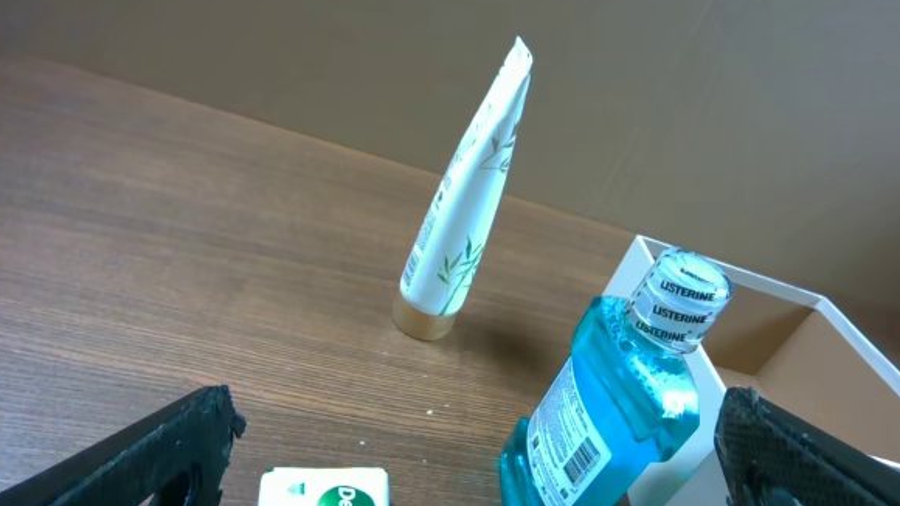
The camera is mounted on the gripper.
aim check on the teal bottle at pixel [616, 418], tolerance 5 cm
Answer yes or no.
No.
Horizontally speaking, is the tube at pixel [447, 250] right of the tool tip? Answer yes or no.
No.
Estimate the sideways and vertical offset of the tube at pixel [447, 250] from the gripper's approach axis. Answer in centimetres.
To center the tube at pixel [447, 250] on the tool axis, the gripper moves 2 cm to the left and 8 cm down.
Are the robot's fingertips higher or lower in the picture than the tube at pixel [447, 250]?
The robot's fingertips are lower in the picture.
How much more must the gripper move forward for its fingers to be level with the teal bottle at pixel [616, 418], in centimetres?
Close to 8 cm.
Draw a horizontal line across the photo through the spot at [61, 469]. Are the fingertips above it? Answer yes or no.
Yes.
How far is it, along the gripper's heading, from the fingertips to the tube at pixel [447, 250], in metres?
0.22 m along the approach axis.
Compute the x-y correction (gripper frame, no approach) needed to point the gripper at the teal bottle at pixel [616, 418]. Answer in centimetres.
Shift 6 cm to the right and 9 cm down.
